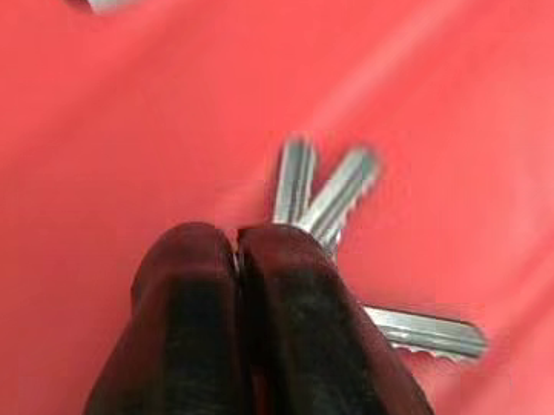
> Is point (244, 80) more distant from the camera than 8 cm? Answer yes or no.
yes
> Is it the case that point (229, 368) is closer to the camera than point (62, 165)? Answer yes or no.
yes
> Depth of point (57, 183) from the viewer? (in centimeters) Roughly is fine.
roughly 11 cm
